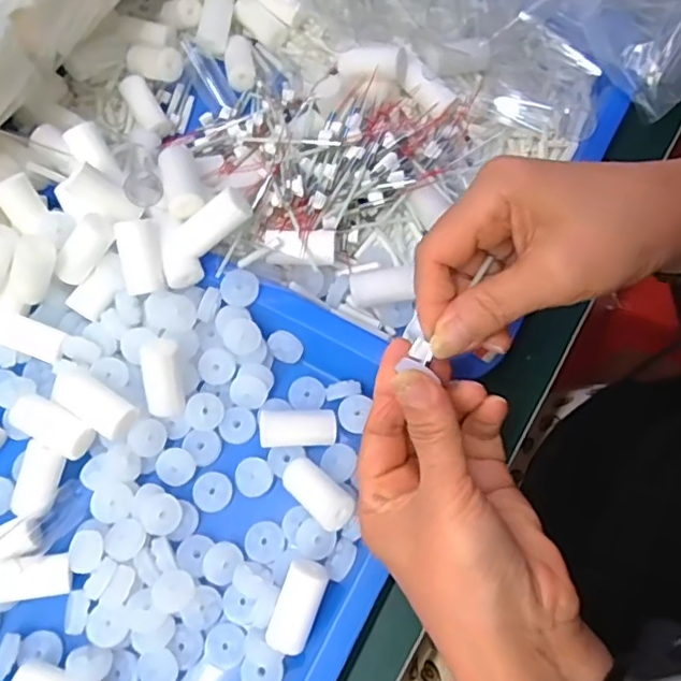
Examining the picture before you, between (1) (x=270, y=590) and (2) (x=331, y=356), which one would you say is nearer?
(1) (x=270, y=590)

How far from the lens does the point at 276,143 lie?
0.360 m

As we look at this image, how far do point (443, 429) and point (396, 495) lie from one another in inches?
1.74

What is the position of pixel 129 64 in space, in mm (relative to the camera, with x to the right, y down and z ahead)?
(-144, -188, 408)

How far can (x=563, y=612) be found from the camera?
0.229 m

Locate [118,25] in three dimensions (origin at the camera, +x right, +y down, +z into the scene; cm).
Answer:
(-15.4, -21.9, 41.5)

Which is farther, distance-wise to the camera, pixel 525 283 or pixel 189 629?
pixel 189 629

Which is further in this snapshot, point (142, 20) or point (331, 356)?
point (142, 20)

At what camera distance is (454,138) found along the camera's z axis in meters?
0.394

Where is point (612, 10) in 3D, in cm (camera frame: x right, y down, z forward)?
(17.0, -20.6, 37.3)

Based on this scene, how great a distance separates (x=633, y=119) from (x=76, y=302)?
0.364 metres

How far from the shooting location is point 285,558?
1.028ft

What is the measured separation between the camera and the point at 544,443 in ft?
1.641

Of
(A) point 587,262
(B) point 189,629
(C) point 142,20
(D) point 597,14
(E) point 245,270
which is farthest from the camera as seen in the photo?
(C) point 142,20

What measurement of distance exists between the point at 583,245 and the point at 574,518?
245mm

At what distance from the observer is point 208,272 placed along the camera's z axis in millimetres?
347

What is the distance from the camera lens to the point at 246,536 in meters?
0.317

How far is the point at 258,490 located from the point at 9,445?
14.9 centimetres

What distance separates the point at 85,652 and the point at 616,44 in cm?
46.3

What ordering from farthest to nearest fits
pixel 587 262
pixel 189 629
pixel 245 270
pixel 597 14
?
pixel 597 14
pixel 245 270
pixel 189 629
pixel 587 262

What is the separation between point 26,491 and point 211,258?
0.526 feet

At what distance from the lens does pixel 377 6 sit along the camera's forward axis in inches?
16.14

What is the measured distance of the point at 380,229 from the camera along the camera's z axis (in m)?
0.373
